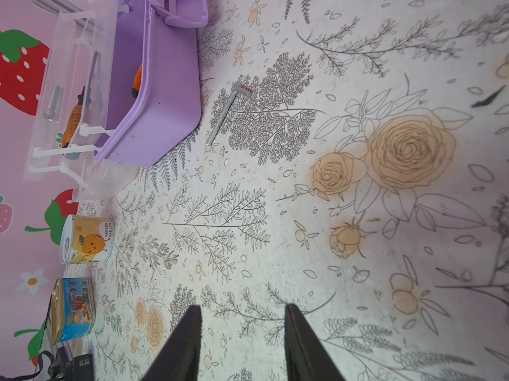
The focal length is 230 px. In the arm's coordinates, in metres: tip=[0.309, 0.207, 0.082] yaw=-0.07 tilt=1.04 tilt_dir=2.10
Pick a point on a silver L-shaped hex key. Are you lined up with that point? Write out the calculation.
Silver L-shaped hex key: pixel (223, 116)
Going straight down, the gripper lands at: (318, 301)
Gap right in the image ≈ -0.081 m
Gap up in the image ≈ 0.158 m
Image right, in the arm's axes = (cos(yaw), sin(yaw)) = (cos(-0.07), sin(-0.07)) = (0.998, -0.070)
Image up, in the arm's axes = (-sin(yaw), cos(yaw)) = (0.070, 0.998)
Move = gap right * image right + gap up * image up = -0.081 * (0.998, -0.070) + 0.158 * (0.070, 0.998) = (-0.070, 0.163) m
Target = tip + move = (0.309, 0.207) + (-0.070, 0.163) = (0.239, 0.370) m
Length of the move = sqrt((-0.070)^2 + 0.163^2) = 0.177 m
Lined up (within 0.02 m)? 0.177 >= 0.02, so no
